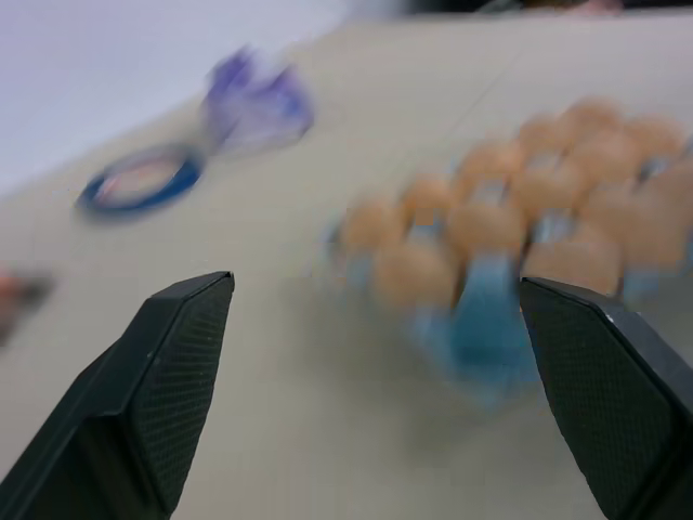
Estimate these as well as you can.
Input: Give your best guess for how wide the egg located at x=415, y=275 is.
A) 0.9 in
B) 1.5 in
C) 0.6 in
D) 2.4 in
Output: B)
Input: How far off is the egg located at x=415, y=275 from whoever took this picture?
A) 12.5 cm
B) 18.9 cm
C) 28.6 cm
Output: B)
